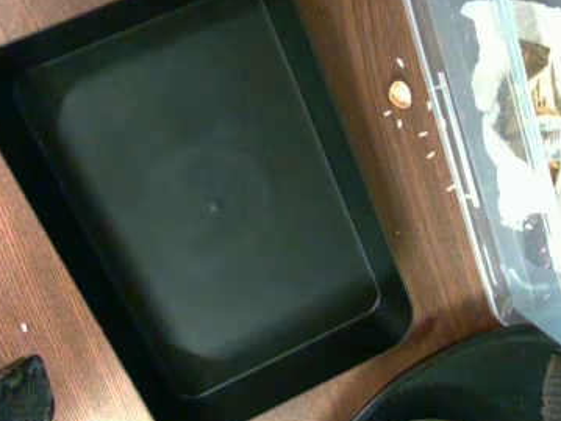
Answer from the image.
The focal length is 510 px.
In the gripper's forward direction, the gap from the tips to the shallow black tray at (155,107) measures 25 centimetres.
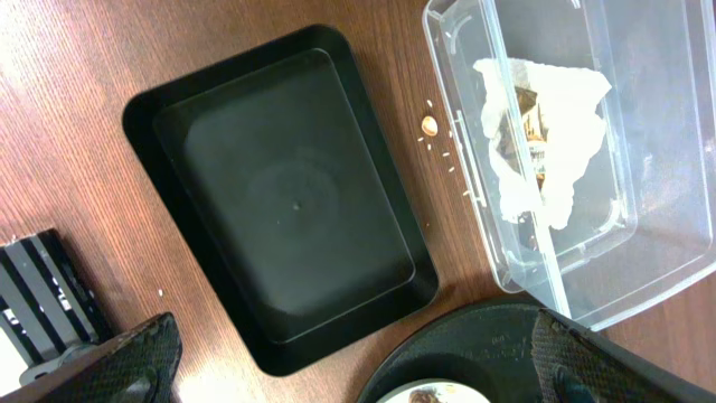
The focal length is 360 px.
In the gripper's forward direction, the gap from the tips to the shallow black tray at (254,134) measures 25 centimetres.
